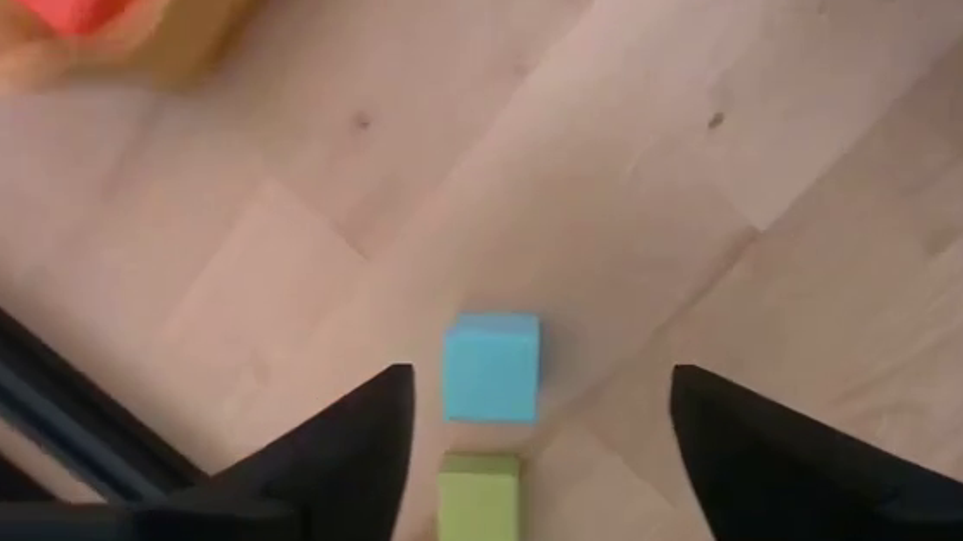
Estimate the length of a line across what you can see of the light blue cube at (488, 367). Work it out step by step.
Actual size ≈ 3.1 cm
Opposite edges: (441, 366), (540, 369)
Apparent size = √((540 − 441)² + (369 − 366)²) = 99 px
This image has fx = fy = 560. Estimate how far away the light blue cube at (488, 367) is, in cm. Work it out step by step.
Distance from the camera = focal length × actual size ÷ apparent size = 560 × 3.1 ÷ 99 = 17.5 cm
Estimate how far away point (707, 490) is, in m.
0.091
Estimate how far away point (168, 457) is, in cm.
21.9
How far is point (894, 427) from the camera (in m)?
0.198
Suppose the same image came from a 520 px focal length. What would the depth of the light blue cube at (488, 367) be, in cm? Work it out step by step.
Distance from the camera = focal length × actual size ÷ apparent size = 520 × 3.1 ÷ 99 = 16.3 cm
